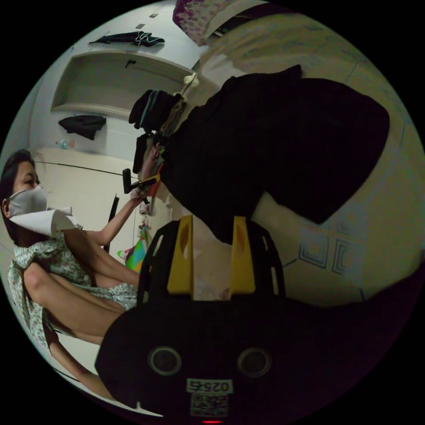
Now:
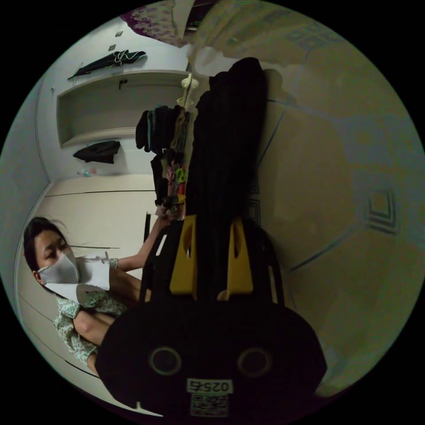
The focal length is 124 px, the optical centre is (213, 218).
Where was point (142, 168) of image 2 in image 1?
[118, 152]
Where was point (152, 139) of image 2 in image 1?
[146, 117]
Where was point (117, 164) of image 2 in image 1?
[96, 142]
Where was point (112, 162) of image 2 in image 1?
[92, 138]
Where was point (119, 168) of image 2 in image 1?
[97, 146]
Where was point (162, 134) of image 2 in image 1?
[156, 115]
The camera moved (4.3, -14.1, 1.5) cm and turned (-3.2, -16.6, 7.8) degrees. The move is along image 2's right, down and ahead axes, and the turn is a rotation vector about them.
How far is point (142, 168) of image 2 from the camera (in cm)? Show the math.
In image 1: (118, 152)
Lens distortion: too large to triangulate
Depth by eye ≈ 194.5 cm
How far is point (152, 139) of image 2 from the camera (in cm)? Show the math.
In image 1: (146, 117)
Lens distortion: too large to triangulate
Depth by eye ≈ 67.4 cm
